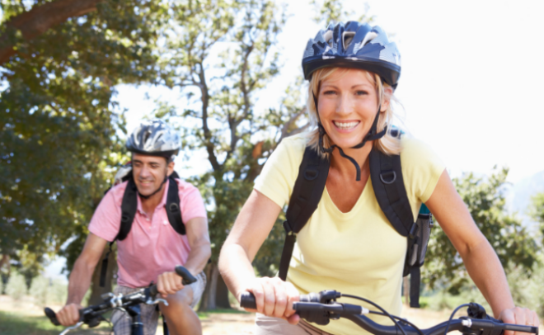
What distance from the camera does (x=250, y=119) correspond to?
2531cm

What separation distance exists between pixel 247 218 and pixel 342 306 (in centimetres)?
76

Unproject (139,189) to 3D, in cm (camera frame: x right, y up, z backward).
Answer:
(-103, -17, -386)

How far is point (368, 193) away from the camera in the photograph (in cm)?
238

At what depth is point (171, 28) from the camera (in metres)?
21.8

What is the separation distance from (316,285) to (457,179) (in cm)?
2953

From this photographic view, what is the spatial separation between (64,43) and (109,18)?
4.16ft

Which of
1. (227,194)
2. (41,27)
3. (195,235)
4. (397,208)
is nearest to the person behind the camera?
(397,208)

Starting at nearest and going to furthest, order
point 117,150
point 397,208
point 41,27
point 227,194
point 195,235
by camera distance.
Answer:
point 397,208
point 195,235
point 41,27
point 117,150
point 227,194

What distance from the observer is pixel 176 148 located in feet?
13.7

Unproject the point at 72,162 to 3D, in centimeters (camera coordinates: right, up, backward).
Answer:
(-493, 11, -1222)

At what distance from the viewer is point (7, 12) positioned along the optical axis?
13.6m

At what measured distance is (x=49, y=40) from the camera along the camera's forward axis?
1226 cm

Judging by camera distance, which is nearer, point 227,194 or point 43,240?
point 43,240

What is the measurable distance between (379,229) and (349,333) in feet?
1.61

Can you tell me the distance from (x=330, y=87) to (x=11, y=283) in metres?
32.9

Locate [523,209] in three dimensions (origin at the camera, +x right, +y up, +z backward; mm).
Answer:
(15371, -2541, -30219)

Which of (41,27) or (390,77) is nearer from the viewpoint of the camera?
(390,77)

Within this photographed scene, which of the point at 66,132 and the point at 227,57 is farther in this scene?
the point at 227,57

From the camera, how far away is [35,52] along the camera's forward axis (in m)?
12.6

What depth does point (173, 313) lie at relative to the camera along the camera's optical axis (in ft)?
10.7

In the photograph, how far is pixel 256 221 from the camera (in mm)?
2189

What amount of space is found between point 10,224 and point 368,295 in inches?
435
